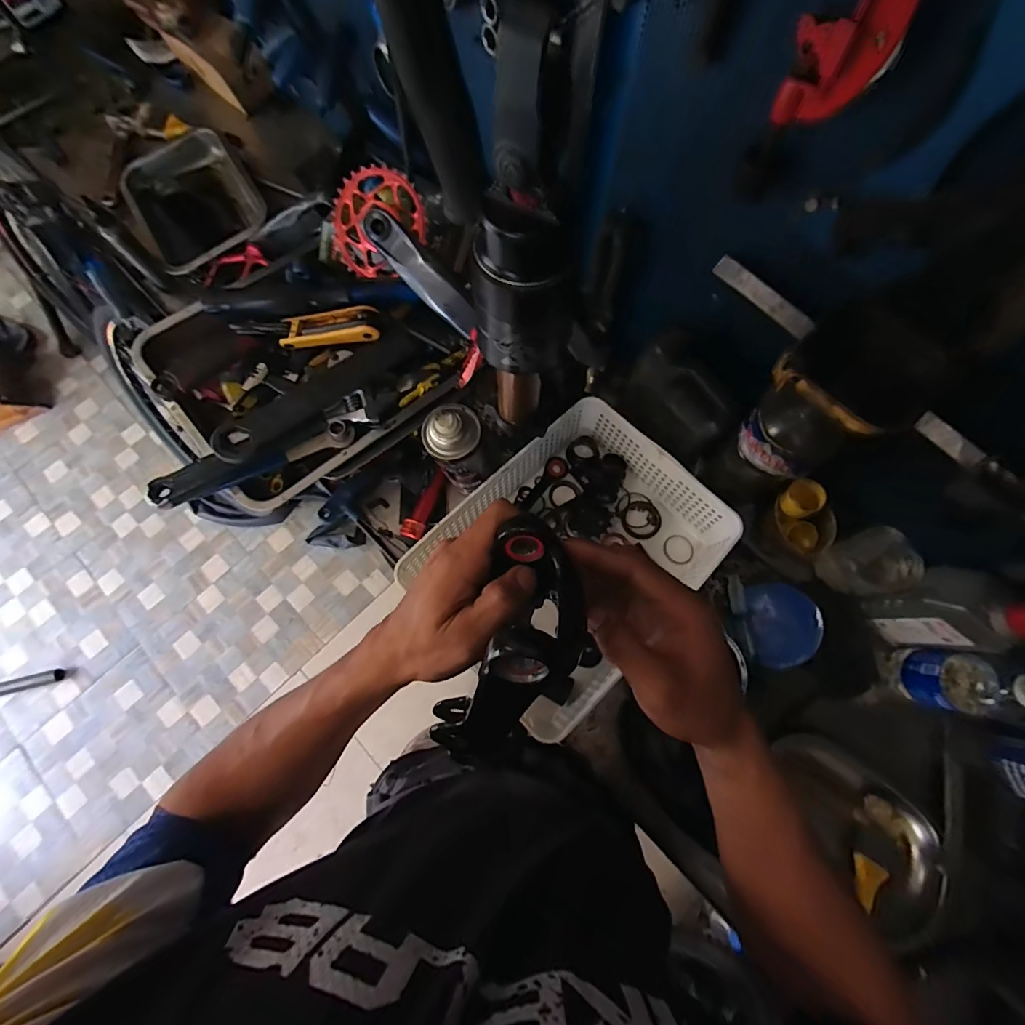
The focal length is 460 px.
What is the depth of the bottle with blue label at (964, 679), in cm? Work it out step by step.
Edge pixels: (888, 674), (1024, 692)
Physical size ≈ 14.3 cm
Size in the image = √((1024 − 888)² + (692 − 674)²) = 137 px
Distance = focal length × physical size ÷ size in the image = 460 × 14.3 ÷ 137 = 48.0 cm
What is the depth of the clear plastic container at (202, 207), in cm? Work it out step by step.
Edge pixels: (164, 145), (223, 252)
Physical size ≈ 21.0 cm
Size in the image = √((223 − 164)² + (252 − 145)²) = 122 px
Distance = focal length × physical size ÷ size in the image = 460 × 21.0 ÷ 122 = 79.2 cm
